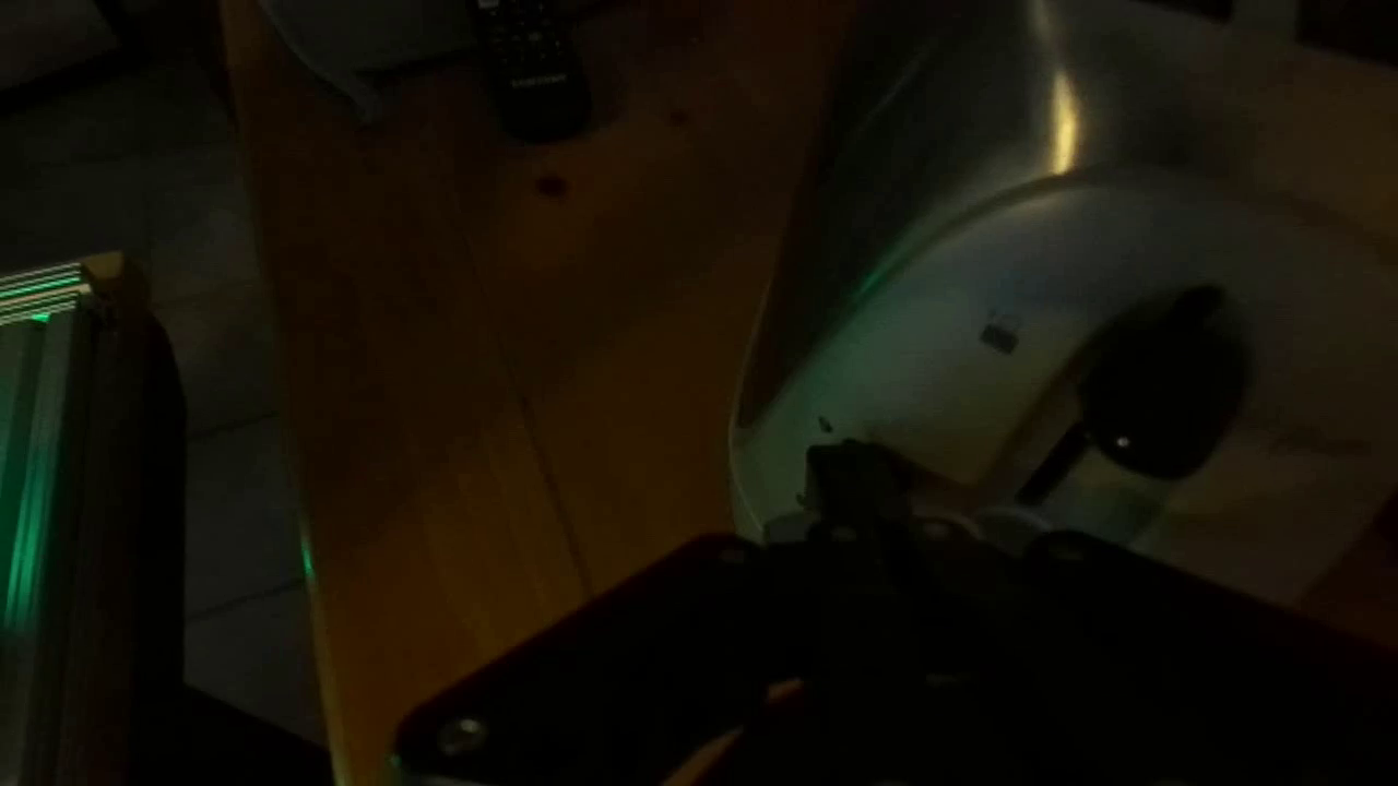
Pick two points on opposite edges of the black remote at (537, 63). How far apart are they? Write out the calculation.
Real size: about 4.3 cm
Edge pixels: (486, 76), (576, 54)
Size in the image = sqrt((576 - 486)^2 + (76 - 54)^2) = 93 px
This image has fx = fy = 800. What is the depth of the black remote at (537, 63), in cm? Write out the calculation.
Distance from the camera = focal length * real size / size in the image = 800 * 4.3 / 93 = 37.0 cm
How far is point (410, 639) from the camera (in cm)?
25.5
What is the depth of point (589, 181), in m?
0.37
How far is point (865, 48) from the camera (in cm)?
18.5
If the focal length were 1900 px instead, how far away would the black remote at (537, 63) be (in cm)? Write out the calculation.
Distance from the camera = focal length * real size / size in the image = 1900 * 4.3 / 93 = 87.8 cm
